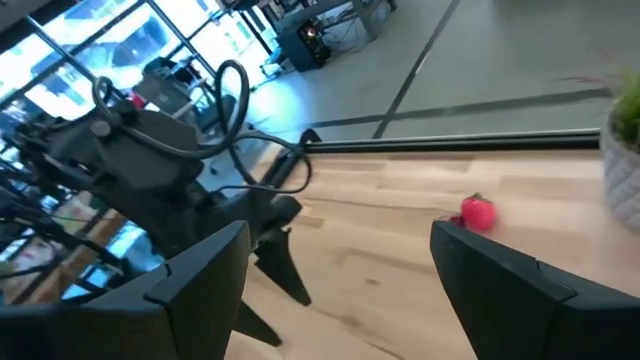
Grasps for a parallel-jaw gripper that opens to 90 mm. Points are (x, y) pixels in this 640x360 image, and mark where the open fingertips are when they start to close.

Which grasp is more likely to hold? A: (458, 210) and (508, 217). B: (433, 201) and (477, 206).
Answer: A

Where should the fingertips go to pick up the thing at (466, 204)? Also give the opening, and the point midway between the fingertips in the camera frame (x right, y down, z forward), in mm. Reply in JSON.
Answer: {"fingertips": [[454, 226], [503, 209]], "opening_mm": 70, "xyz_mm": [232, 58, 469]}

